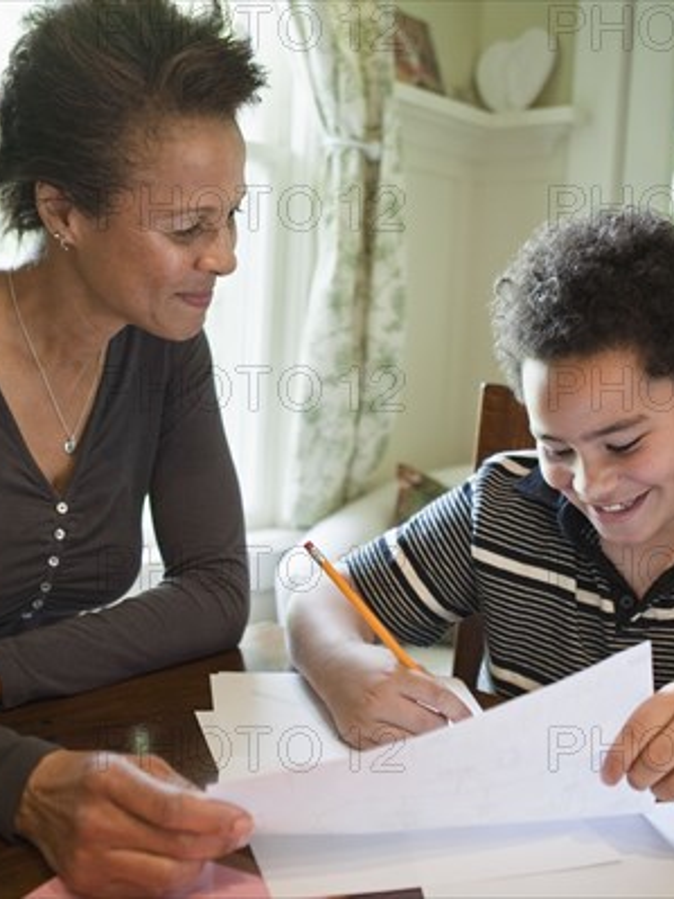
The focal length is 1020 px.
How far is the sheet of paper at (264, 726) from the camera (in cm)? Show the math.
Opposite edges: (199, 726), (332, 726)
True size ≈ 11.5 cm
Apparent size = 332 - 199 = 133 px
Distance = focal length * true size / apparent size = 1020 * 11.5 / 133 = 88.2 cm
